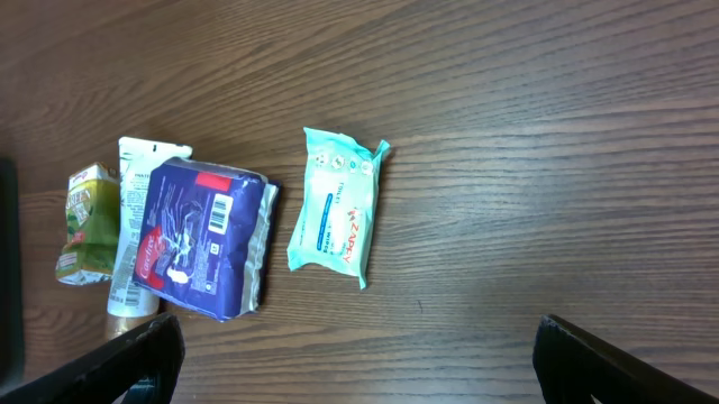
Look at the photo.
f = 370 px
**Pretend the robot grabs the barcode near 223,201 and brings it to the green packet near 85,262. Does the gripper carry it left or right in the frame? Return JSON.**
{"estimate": "left"}

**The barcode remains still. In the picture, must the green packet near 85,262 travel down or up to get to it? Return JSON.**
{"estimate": "up"}

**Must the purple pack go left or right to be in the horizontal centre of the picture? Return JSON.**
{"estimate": "right"}

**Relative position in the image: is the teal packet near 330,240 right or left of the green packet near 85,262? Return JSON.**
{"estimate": "right"}

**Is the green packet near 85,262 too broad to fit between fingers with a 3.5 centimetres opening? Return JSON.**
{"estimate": true}

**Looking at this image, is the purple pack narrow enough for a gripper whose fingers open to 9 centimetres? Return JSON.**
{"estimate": false}

